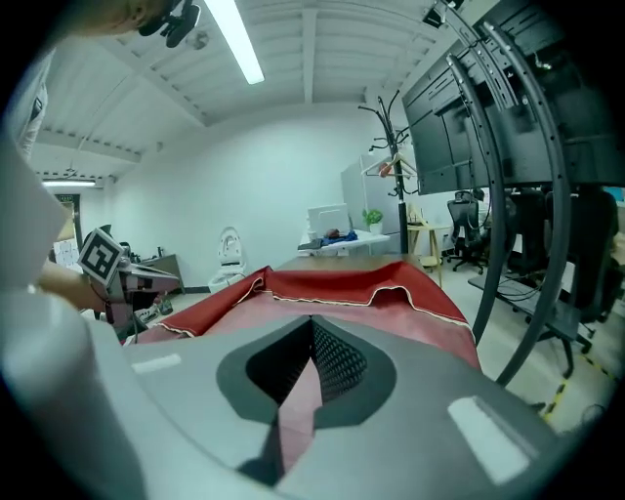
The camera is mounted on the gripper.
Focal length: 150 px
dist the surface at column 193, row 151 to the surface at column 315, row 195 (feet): 6.8
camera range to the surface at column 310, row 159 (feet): 5.9
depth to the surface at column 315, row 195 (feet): 6.2
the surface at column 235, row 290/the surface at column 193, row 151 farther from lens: surface at column 193, row 151
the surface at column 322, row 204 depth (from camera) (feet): 6.2
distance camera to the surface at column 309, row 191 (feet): 6.1
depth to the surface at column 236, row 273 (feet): 5.7
